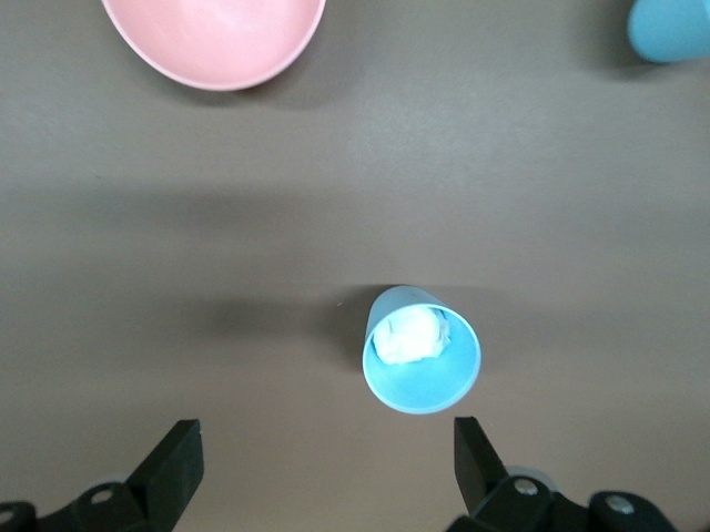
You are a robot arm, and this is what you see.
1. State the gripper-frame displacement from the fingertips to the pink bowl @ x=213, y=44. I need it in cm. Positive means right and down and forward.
-8.5, -19.4, +14.7
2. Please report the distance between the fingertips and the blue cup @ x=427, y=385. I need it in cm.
16.1
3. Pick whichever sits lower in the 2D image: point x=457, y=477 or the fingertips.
point x=457, y=477
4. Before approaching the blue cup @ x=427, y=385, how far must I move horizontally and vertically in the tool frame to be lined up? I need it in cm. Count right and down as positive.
+6.3, +4.2
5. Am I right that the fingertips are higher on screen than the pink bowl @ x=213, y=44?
no
